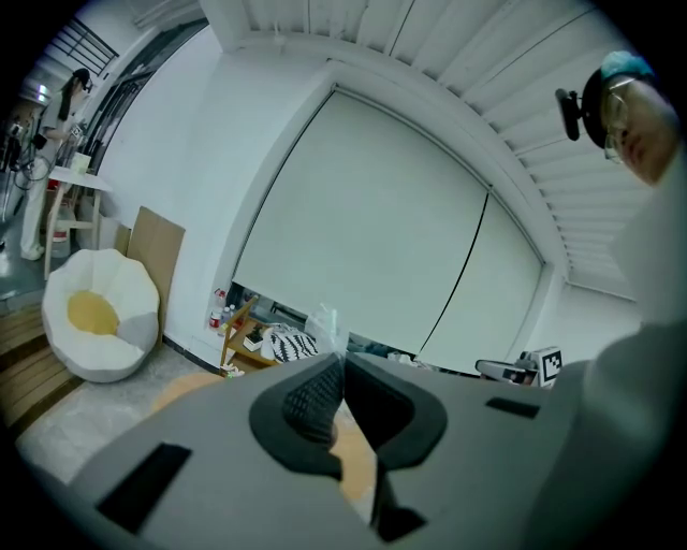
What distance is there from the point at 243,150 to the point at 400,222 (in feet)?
4.031

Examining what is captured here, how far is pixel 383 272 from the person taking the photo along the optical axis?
4.084ft

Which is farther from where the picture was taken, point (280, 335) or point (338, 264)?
point (338, 264)

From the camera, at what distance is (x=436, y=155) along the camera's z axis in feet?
3.730

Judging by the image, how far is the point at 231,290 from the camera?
3.871 ft

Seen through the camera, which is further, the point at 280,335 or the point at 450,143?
the point at 450,143

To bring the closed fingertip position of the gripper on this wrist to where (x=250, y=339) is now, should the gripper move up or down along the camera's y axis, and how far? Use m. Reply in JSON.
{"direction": "down", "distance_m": 0.265}

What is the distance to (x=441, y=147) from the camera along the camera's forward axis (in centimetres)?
112.2

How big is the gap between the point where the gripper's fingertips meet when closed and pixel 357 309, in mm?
1185

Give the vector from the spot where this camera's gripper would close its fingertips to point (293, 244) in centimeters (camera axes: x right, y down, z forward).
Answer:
(-37.0, -28.1, 102.1)

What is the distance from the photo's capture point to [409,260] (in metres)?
1.257

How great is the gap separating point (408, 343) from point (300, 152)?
1851 millimetres

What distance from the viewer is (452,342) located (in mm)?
1462

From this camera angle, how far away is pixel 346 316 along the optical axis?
4.158 feet

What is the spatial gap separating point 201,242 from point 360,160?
4.158 feet

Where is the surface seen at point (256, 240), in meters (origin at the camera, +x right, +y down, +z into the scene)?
(-0.643, -0.263, 1.093)

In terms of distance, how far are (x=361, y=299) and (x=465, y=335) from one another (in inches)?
51.17

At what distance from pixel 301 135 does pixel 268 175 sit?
1.405 ft

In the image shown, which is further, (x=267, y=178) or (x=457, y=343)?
(x=457, y=343)

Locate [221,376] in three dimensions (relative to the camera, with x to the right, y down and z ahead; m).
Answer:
(-0.673, 0.555, 0.685)

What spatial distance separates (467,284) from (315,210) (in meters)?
1.554

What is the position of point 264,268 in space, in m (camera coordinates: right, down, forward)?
(-0.586, -0.059, 1.132)

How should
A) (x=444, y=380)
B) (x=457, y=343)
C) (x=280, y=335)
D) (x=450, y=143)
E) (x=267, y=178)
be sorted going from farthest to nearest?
(x=457, y=343)
(x=450, y=143)
(x=267, y=178)
(x=280, y=335)
(x=444, y=380)

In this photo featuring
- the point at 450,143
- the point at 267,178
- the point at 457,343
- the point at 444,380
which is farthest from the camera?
the point at 457,343

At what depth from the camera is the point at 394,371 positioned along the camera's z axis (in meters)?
0.076

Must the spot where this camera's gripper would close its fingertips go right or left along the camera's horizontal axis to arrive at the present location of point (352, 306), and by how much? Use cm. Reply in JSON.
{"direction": "right", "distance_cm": 6.1}

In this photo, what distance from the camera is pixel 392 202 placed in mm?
1164
